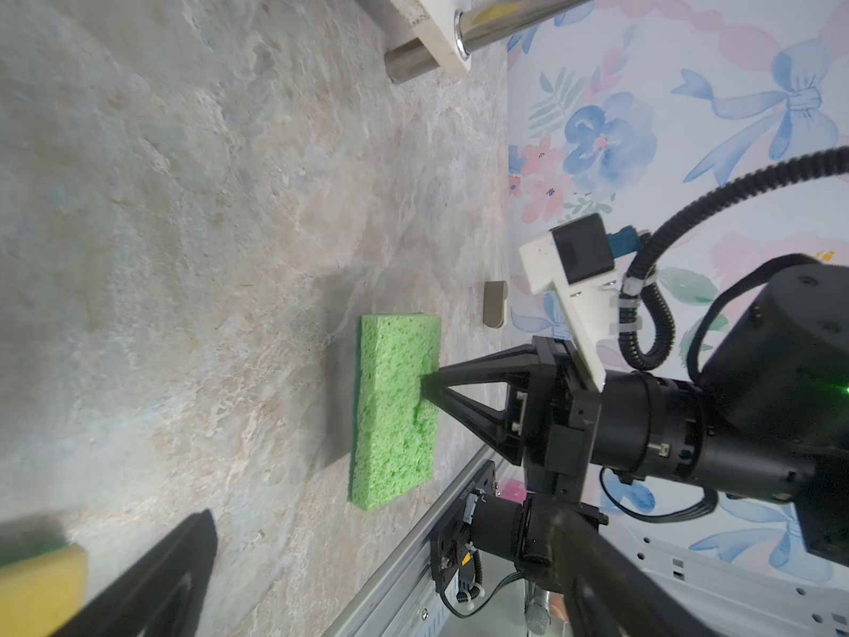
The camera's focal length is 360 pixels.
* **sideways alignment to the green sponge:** right 10 mm
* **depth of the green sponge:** 232 mm
